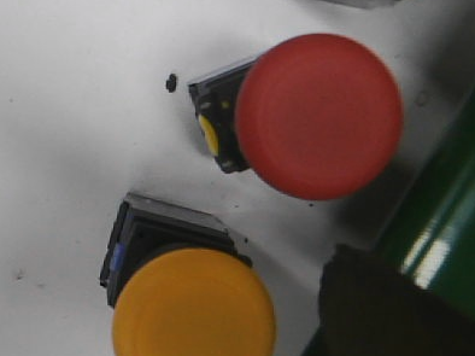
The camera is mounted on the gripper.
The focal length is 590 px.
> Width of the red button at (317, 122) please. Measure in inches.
about 1.5 inches
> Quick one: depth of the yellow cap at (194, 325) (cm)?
about 13.5 centimetres
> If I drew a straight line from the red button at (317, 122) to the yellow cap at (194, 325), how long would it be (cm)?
about 5.4 centimetres
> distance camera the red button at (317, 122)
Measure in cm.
about 13.4 centimetres
